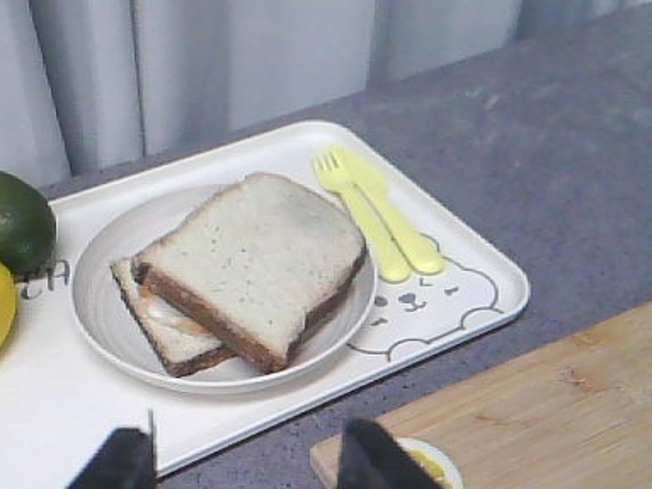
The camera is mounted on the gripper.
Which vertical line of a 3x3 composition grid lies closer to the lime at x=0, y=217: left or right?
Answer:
left
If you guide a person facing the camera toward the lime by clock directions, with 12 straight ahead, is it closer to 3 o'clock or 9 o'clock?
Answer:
3 o'clock
